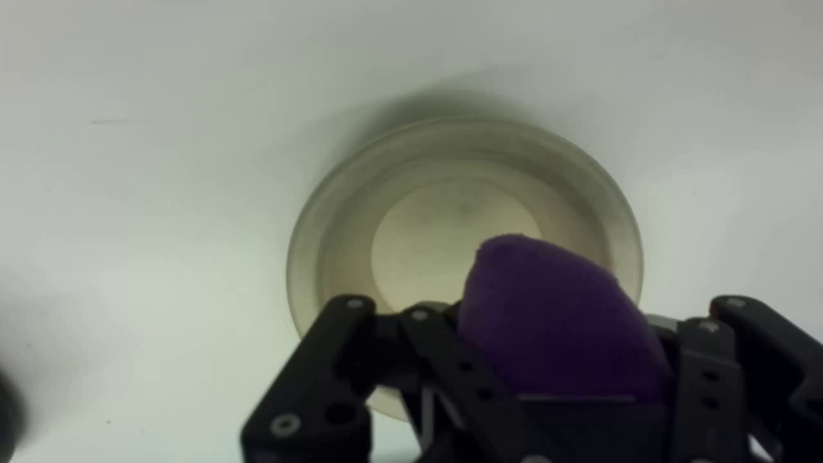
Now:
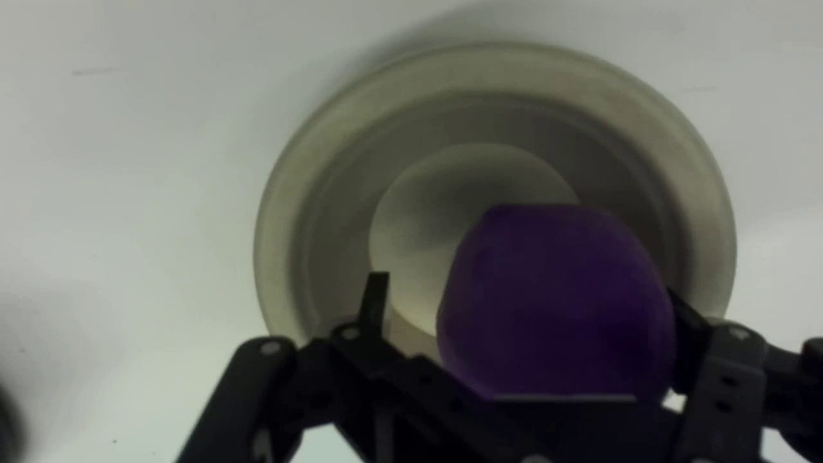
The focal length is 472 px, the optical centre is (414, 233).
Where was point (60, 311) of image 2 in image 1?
[66, 312]
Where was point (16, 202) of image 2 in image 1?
[32, 222]
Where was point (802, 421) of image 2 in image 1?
on the gripper
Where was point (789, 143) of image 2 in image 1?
[645, 198]
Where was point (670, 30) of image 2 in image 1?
[560, 116]
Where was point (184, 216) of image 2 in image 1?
[181, 237]
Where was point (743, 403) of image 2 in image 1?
on the gripper
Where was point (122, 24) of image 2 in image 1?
[136, 87]
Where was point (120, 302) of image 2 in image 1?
[120, 305]
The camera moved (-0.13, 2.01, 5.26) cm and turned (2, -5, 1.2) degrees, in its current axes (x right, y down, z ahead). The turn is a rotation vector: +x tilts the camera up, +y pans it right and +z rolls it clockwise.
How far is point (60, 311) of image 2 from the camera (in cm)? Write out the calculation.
In image 1: (66, 312)
Lens distortion: small
Corrected for the turn = (66, 312) rotated by (-2, 5, -1.2) degrees = (126, 331)
Disparity in x = 126 − 60 = 66 px
Pixels from centre = 126 − 414 = -288 px
Depth = (focal length × move right − pixels from centre × move ahead) / disparity = (472 × (-0.13) − (-288) × 5.26) / 66 = (-61.36 − (-1514.88)) / 66 = 1453.52 / 66 = 22.0 cm
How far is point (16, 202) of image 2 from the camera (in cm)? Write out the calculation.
In image 1: (32, 222)
Lens distortion: small
Corrected for the turn = (32, 222) rotated by (-2, 5, -1.2) degrees = (96, 246)
Disparity in x = 96 − 16 = 80 px
Pixels from centre = 96 − 414 = -318 px
Depth = (focal length × move right − pixels from centre × move ahead) / disparity = (472 × (-0.13) − (-318) × 5.26) / 80 = (-61.36 − (-1672.68)) / 80 = 1611.32 / 80 = 20.1 cm
